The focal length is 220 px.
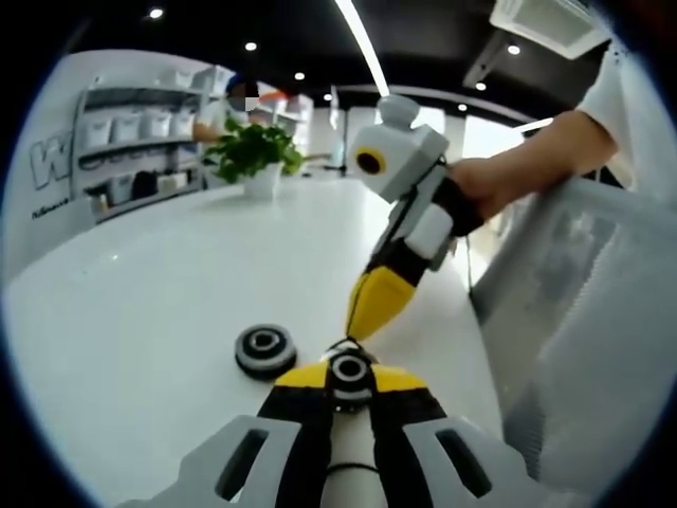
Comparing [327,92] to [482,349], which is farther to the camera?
[327,92]

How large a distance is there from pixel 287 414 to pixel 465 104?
592.0 cm

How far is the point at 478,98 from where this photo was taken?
3.043 metres

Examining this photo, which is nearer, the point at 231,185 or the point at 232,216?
the point at 232,216

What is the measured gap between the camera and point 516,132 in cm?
352.7

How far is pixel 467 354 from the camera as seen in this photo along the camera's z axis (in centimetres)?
15.5

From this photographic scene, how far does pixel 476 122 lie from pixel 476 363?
575.0 centimetres

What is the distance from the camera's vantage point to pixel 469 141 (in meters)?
4.079

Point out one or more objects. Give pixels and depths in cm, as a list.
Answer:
- metal wheel (349,366): 12.4 cm

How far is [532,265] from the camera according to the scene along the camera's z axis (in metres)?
0.176

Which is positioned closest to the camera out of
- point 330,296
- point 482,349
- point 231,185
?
point 482,349

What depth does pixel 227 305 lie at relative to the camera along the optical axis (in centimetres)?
19.7

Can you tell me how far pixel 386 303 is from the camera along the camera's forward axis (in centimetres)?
13.1

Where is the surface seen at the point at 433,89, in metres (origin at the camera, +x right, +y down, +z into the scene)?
(1.748, -3.378, 3.259)

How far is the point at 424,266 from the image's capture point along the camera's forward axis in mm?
135

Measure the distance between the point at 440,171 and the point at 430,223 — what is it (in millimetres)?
46

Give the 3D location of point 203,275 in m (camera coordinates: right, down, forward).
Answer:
(-0.177, 0.020, 0.242)

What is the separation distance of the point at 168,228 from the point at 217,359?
46.8cm
